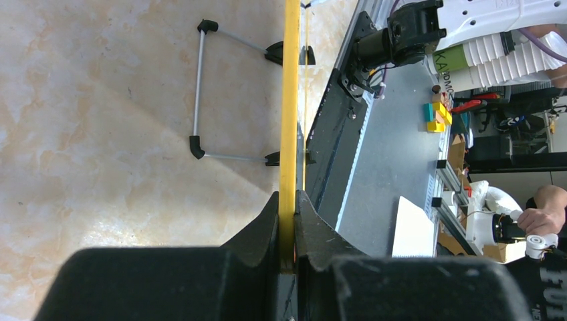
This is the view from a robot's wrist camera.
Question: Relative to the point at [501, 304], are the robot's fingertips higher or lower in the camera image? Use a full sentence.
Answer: The robot's fingertips are higher in the camera image.

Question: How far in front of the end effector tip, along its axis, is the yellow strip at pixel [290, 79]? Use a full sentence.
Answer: Measured along the approach axis, the fingertips are short of the yellow strip at pixel [290, 79] by 1.9cm.

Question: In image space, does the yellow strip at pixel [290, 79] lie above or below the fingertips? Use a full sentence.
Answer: The yellow strip at pixel [290, 79] appears above the fingertips in the image.

